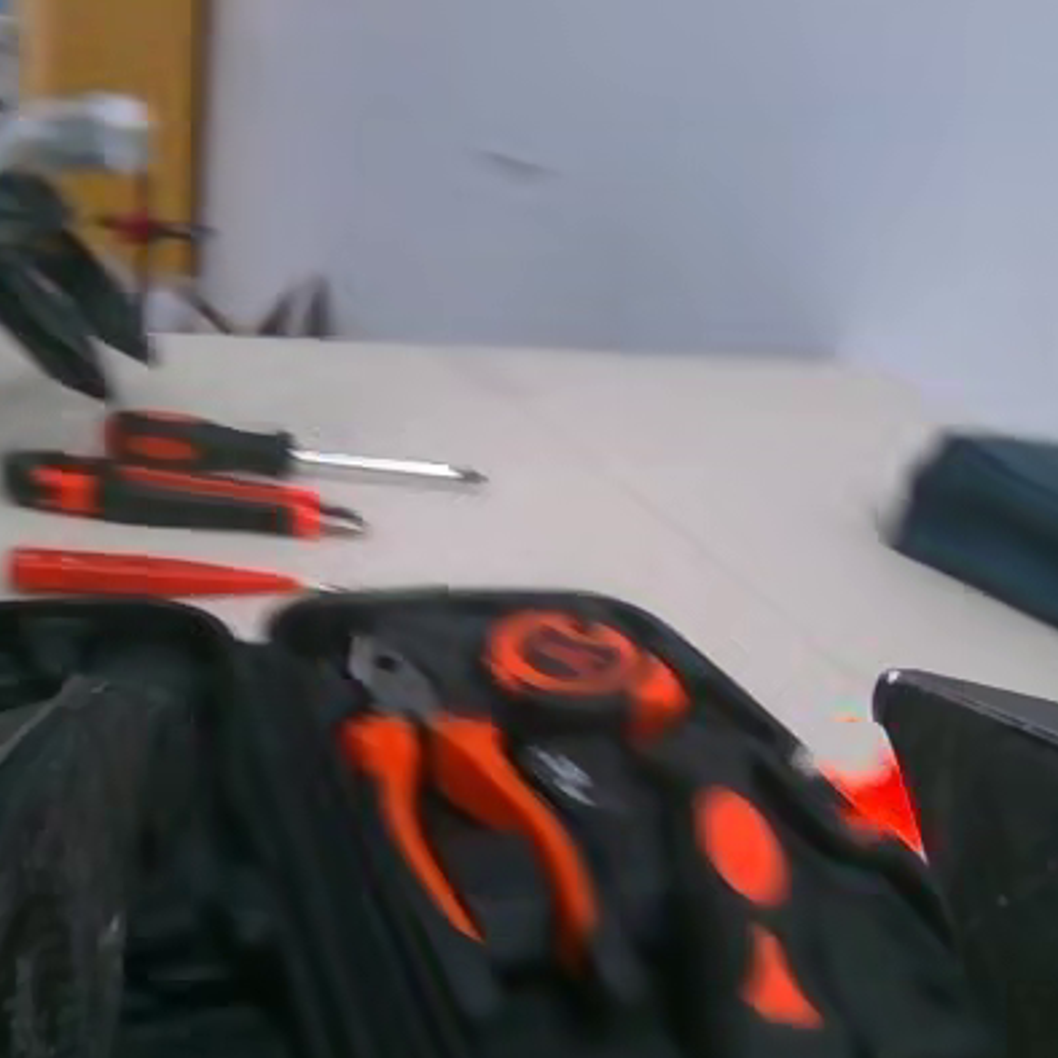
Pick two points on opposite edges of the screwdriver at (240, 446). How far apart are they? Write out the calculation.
Real size ≈ 18.3 cm
Opposite edges: (104, 433), (476, 471)
Apparent size = √((476 − 104)² + (471 − 433)²) = 374 px
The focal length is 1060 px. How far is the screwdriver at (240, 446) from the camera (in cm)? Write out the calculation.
Depth = focal length × real size ÷ apparent size = 1060 × 18.3 ÷ 374 = 51.9 cm
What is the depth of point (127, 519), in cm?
45.4
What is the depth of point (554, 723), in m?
0.318
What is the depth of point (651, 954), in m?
0.246
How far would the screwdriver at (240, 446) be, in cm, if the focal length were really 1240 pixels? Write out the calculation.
Depth = focal length × real size ÷ apparent size = 1240 × 18.3 ÷ 374 = 60.7 cm
